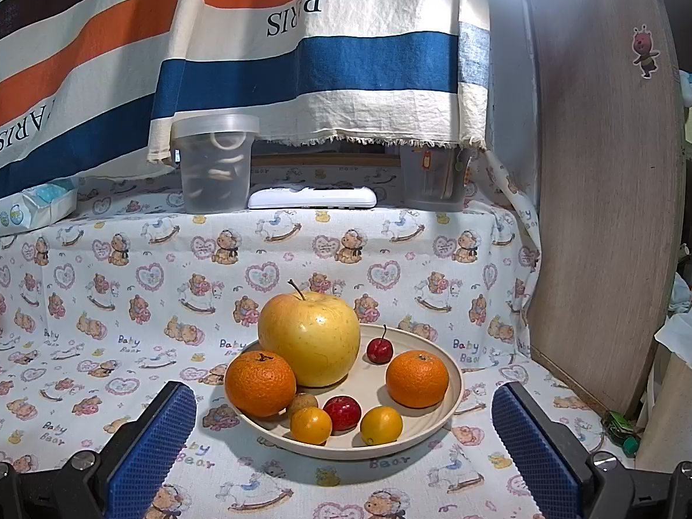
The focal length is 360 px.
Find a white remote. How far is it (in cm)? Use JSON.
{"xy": [314, 198], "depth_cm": 37.4}
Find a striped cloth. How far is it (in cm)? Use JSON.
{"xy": [287, 5], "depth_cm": 34.6}
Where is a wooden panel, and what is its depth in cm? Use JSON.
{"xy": [607, 179], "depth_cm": 25.9}
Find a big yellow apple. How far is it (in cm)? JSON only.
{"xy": [311, 339], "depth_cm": 27.0}
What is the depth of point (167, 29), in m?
0.32
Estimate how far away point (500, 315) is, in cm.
39.9
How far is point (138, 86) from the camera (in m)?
0.34
